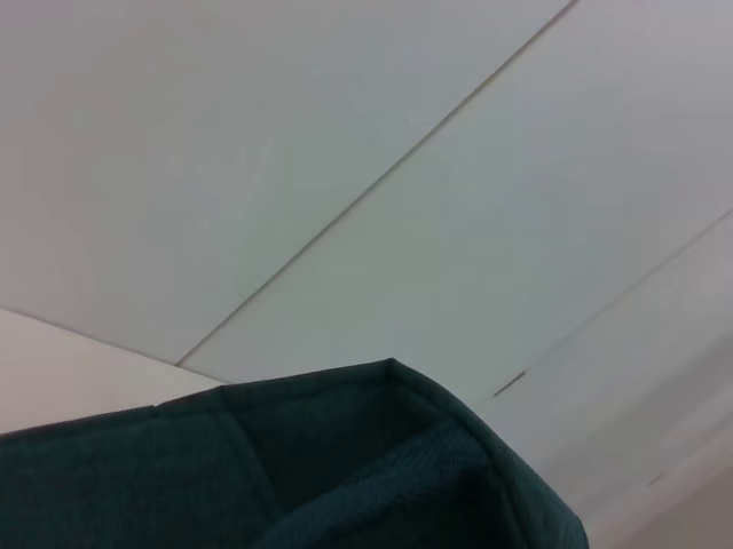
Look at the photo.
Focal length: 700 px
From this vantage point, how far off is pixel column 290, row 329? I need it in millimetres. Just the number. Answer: 535
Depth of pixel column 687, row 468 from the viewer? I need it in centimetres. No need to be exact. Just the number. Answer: 145
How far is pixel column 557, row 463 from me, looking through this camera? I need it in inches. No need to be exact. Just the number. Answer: 41
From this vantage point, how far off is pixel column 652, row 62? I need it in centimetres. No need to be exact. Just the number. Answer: 49
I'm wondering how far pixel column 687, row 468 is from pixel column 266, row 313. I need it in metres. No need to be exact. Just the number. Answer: 1.25
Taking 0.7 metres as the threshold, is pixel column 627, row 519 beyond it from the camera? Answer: Yes
